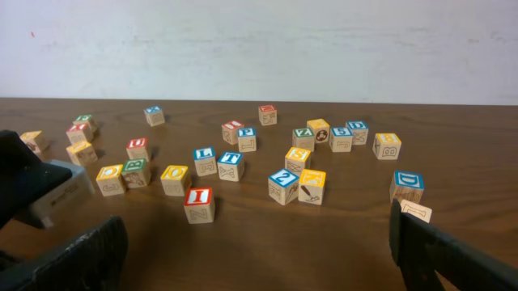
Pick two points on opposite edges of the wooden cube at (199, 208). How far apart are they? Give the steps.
Physical size ≈ 4.1 cm
Opposite edges: (199, 187), (199, 222)
Size in the image = 222 - 187 = 35 px
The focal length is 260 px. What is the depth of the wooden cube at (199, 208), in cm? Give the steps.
Distance from the camera = focal length * physical size / size in the image = 260 * 4.1 / 35 = 30.5 cm
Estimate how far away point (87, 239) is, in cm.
7.5
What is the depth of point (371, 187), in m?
0.353
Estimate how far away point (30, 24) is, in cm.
62.3
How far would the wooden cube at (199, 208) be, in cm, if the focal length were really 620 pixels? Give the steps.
Distance from the camera = focal length * physical size / size in the image = 620 * 4.1 / 35 = 72.6 cm
